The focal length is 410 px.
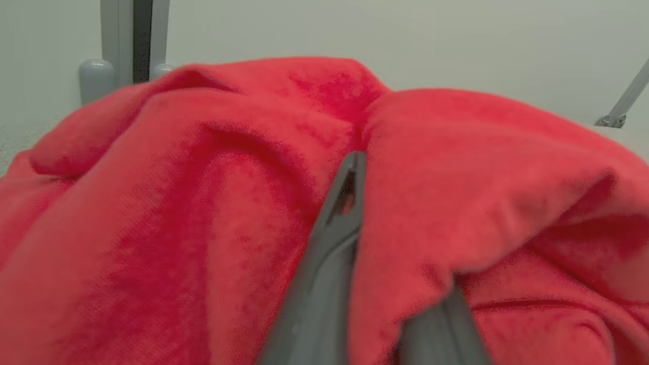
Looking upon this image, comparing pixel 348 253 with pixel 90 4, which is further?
pixel 90 4

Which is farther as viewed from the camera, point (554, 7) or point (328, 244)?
point (554, 7)

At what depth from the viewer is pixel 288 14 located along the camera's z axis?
537mm

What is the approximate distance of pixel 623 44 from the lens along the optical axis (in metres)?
0.78

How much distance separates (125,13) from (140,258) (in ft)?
1.63

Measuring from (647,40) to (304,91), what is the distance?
1.04 metres

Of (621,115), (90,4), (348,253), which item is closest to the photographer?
(348,253)

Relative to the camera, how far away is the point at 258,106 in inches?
3.69

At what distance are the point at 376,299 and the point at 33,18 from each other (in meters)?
0.55

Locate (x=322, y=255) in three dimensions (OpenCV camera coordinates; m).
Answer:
(0.000, 0.013, 0.072)

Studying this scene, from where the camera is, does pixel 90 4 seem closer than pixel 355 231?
No

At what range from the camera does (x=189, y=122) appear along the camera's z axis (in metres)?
0.09

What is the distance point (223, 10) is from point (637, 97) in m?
1.00

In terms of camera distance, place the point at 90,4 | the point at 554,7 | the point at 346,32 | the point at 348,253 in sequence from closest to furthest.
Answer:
the point at 348,253
the point at 90,4
the point at 346,32
the point at 554,7

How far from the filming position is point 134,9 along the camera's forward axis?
0.49 metres

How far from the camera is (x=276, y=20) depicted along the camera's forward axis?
539mm

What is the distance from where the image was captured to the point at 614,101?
0.92m

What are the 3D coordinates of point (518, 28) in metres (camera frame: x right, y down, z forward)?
(0.343, -0.273, 0.667)

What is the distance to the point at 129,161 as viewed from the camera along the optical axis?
87mm

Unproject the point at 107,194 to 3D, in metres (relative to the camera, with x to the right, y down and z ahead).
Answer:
(-0.042, 0.002, 0.085)

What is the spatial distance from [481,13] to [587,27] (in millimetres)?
272

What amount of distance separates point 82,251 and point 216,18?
19.52 inches

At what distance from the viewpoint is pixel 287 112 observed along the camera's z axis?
96mm
